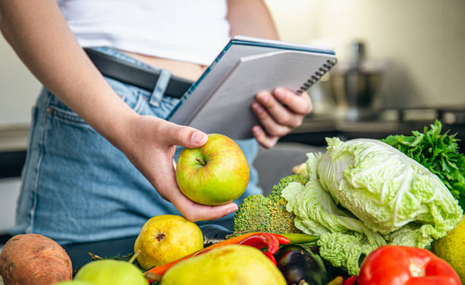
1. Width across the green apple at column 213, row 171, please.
Something like 7.7 centimetres.
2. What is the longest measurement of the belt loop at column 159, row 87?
I'd say 5.4 centimetres.
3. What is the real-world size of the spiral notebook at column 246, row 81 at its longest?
Maybe 22.3 centimetres.
